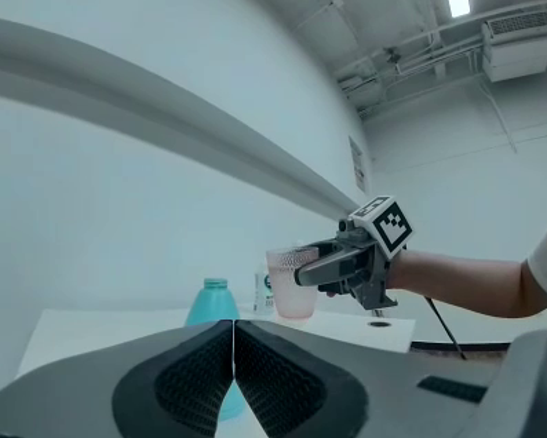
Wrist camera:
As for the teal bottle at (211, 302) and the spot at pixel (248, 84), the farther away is the spot at pixel (248, 84).
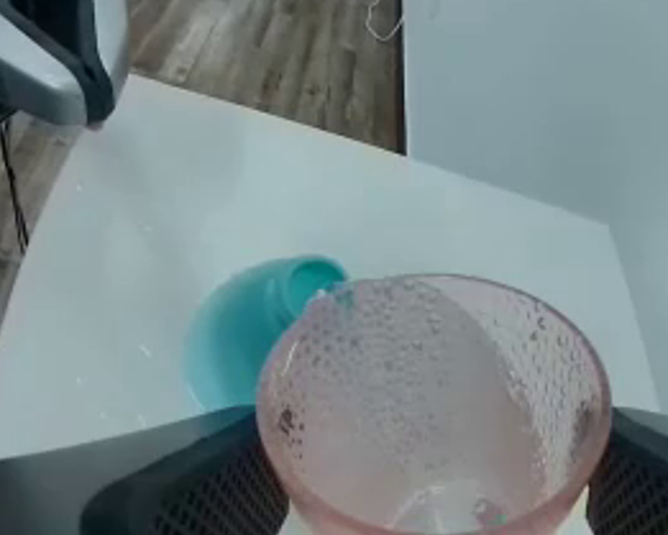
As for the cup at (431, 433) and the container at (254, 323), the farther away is the container.
